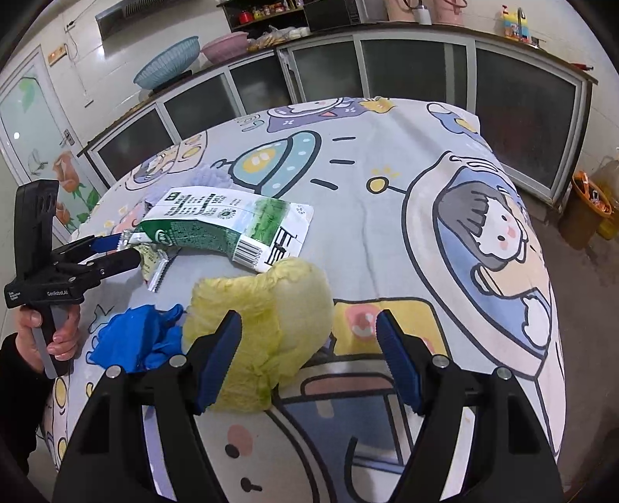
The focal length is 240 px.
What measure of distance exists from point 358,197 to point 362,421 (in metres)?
0.183

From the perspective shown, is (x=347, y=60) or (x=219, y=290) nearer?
(x=219, y=290)

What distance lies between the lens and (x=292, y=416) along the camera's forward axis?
0.115 m

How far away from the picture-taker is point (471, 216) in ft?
0.554

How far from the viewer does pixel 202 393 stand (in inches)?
2.48

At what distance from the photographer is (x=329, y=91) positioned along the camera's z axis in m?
1.251

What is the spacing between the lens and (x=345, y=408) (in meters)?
0.112

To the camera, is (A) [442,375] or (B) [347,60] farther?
(B) [347,60]

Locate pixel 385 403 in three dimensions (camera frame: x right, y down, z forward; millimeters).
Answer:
(42, 85, 108)

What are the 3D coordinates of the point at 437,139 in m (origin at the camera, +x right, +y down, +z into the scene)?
(0.167, -0.146, 0.255)

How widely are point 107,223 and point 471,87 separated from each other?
122.7cm

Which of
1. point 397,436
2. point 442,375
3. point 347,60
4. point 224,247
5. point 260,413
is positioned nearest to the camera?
point 442,375

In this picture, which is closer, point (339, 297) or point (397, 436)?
point (397, 436)

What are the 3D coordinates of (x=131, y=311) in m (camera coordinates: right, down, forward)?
(-0.114, 0.039, 0.118)

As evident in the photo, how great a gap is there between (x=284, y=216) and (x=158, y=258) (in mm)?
128

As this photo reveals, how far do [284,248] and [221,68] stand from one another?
1.535 meters

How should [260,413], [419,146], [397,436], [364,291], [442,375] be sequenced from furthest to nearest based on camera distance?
[419,146]
[364,291]
[260,413]
[397,436]
[442,375]

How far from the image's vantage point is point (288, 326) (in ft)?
0.441

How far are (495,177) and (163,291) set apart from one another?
14.59 inches

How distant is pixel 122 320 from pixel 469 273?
0.234 metres

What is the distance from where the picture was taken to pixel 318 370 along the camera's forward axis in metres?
0.130

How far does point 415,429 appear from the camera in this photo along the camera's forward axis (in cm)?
9.3

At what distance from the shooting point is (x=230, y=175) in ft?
0.986
